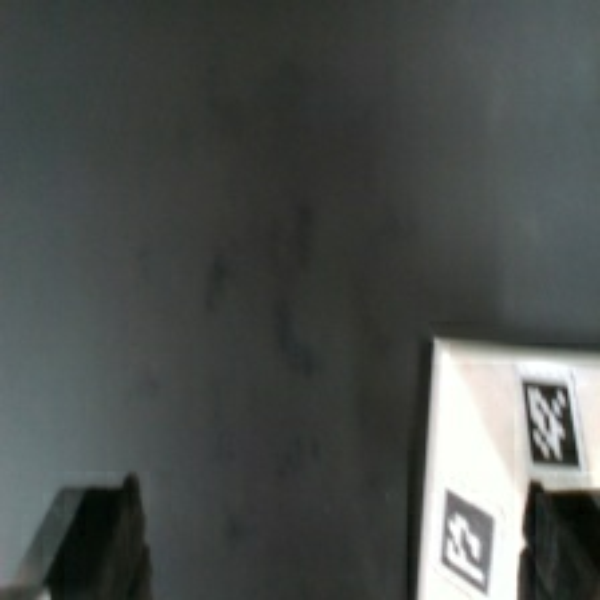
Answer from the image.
depth from camera for the surface at [9, 68]
Answer in millimetres. A rough figure will do.
Answer:
168
What distance is the surface at [191, 73] from the camera at? Answer in millimetres. A rough figure will do.
Answer:
171
How far would I have to move to get from the surface at [28, 199] to the surface at [196, 269] in a straight line? Answer in millimetres. A rough figure will do.
Answer:
70
How far is the surface at [215, 140] from the surface at [9, 68]? Answer in millimetres. A rough figure will do.
Answer:
83
does the surface at [215, 140] exceed 300 millimeters in distance from the camera
Answer:
no
Has the surface at [472, 194] got more than 90 millimeters of space between it and the camera?
Answer:
yes
From the viewpoint of this shot, is the surface at [545, 52] under 80 millimeters away?
Answer:
no
distance from camera to the surface at [28, 199]? Answer in millimetres. A rough figure will do.
Answer:
175
